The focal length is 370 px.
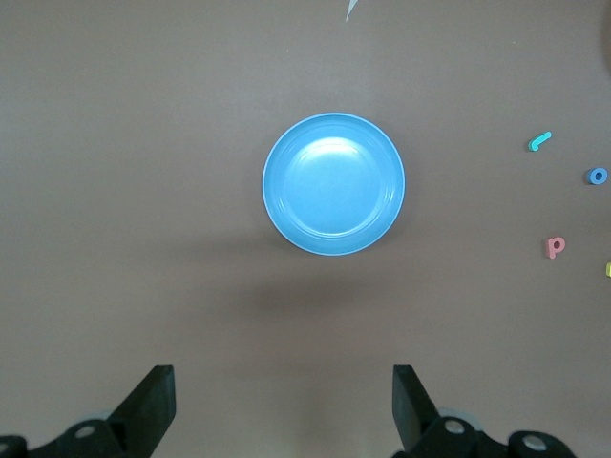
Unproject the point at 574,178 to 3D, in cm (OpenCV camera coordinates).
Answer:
(39.3, -8.0, 54.2)

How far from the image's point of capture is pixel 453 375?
59.7cm

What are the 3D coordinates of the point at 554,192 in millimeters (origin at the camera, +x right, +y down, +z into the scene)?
(365, -61, 546)

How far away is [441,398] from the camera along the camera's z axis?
604 mm

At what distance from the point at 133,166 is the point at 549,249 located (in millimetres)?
629

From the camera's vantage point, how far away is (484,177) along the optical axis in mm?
539

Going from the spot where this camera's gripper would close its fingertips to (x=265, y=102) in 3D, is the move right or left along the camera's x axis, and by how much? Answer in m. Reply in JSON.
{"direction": "left", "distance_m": 0.049}

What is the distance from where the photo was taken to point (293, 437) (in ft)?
2.009

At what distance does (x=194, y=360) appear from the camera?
581 millimetres

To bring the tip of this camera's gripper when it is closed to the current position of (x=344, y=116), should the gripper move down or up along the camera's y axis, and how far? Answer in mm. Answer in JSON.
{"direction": "up", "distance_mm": 218}

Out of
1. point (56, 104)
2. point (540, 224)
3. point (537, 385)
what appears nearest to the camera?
point (56, 104)

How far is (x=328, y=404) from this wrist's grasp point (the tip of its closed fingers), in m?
0.489

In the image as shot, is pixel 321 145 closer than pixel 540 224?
Yes

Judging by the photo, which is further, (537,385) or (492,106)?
(537,385)

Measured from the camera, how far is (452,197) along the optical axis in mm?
543

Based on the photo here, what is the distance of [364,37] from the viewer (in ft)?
1.632

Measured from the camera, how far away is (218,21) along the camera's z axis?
0.488 metres

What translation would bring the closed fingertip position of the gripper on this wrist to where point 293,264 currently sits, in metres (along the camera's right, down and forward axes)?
(-0.012, -0.015, 0.391)

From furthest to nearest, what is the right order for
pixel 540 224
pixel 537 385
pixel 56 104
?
pixel 537 385, pixel 540 224, pixel 56 104

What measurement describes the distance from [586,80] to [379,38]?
0.299 metres

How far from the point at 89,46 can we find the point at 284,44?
260 millimetres

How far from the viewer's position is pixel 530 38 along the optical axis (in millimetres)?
502

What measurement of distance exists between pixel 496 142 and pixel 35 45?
0.646m

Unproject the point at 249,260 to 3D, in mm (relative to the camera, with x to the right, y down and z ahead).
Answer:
(-88, 40, 552)

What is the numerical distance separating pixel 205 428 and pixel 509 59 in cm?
72.6

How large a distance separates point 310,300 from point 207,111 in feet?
1.023
